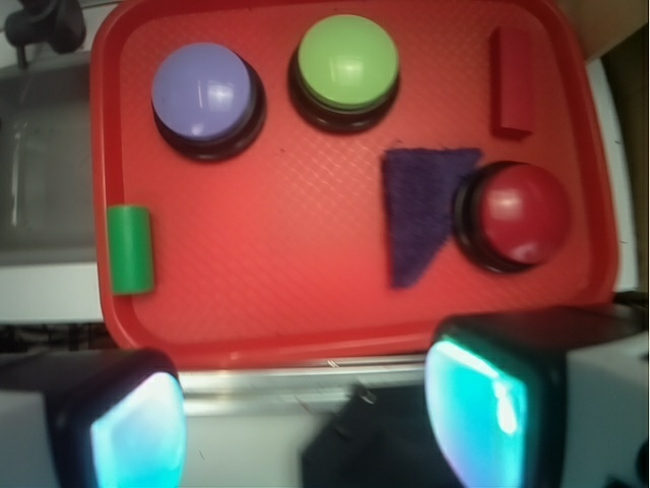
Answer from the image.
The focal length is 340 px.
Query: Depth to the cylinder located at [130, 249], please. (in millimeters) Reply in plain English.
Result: The camera is separated from the cylinder located at [130, 249] by 229 millimeters.
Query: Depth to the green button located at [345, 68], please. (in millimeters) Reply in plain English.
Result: The camera is separated from the green button located at [345, 68] by 229 millimeters.
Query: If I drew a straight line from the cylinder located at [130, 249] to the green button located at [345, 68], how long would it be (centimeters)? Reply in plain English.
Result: The distance from the cylinder located at [130, 249] to the green button located at [345, 68] is 19.5 centimeters.
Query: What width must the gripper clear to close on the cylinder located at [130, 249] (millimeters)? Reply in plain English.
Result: For the cylinder located at [130, 249], the width is 29 millimeters.
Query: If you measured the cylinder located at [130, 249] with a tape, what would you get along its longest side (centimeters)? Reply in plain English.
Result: The longest side of the cylinder located at [130, 249] is approximately 6.1 centimeters.
